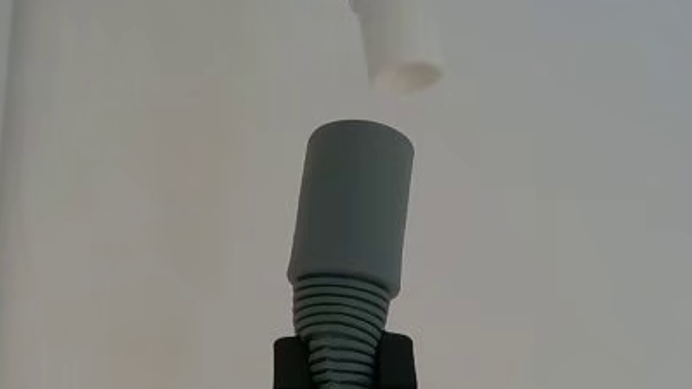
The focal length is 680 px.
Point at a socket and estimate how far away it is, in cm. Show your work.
Position in the image: (356, 198)
Endpoints: (344, 274), (367, 122)
Span in pixels = sqrt((367 - 344)**2 + (274 - 122)**2) = 154 px
Physical span ~ 3.8 cm
Depth = focal length * physical span / span in pixels = 680 * 3.8 / 154 = 16.8 cm
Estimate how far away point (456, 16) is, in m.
0.453
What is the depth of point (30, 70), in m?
0.381
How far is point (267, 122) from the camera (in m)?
0.458
